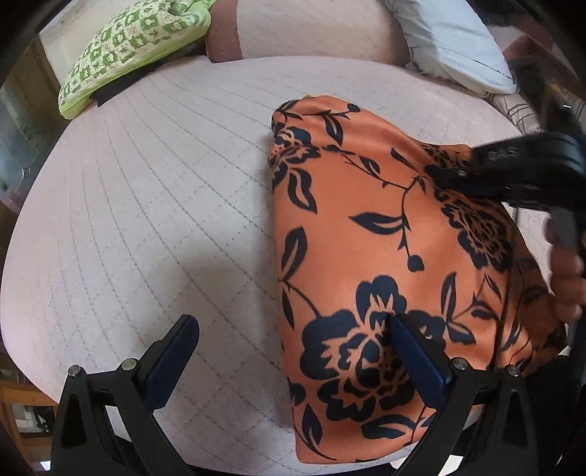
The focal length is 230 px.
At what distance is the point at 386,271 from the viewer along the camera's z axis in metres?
0.109

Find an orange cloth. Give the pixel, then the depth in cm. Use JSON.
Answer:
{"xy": [385, 256], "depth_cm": 11.2}

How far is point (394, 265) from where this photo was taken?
110 mm

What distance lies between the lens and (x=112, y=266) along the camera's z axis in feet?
0.541

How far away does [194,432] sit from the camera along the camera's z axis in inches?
4.43

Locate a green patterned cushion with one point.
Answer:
(136,48)

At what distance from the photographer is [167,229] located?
0.181 m

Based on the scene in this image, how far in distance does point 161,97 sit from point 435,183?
47.0cm

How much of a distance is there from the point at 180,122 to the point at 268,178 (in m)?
0.193

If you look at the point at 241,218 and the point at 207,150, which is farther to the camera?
the point at 207,150

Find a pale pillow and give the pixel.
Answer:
(454, 40)

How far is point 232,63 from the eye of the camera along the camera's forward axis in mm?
369

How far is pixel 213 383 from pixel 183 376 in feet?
0.079

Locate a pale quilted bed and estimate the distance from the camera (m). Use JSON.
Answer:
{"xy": [165, 220], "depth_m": 0.185}

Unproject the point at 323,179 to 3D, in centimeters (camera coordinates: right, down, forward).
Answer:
(1.9, -4.5, 13.3)

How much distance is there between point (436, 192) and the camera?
0.137 m

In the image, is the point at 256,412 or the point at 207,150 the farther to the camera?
the point at 207,150

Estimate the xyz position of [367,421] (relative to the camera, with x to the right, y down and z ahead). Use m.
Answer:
(0.035, 0.079, 0.079)

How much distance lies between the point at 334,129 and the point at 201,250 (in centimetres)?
14.9

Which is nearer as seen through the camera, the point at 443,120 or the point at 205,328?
the point at 205,328

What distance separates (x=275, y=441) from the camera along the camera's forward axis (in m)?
0.113
